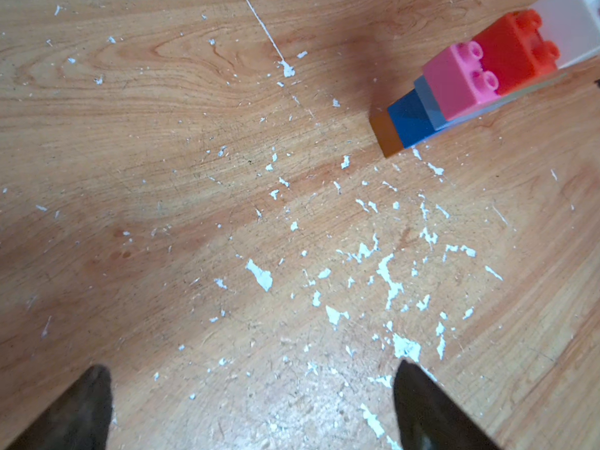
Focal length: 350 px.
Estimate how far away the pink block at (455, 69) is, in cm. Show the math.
True size ~ 3.4 cm
Endpoints: (445, 48), (476, 109)
Size in the image = sqrt((476 - 445)**2 + (109 - 48)**2) = 68 px
Distance from the camera = focal length * true size / size in the image = 350 * 3.4 / 68 = 17.5 cm
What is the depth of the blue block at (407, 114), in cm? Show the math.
True size ~ 3.1 cm
Endpoints: (400, 99), (421, 141)
Size in the image = sqrt((421 - 400)**2 + (141 - 99)**2) = 47 px
Distance from the camera = focal length * true size / size in the image = 350 * 3.1 / 47 = 23.1 cm
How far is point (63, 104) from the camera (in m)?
0.19
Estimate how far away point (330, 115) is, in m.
0.26
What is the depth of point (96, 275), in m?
0.17
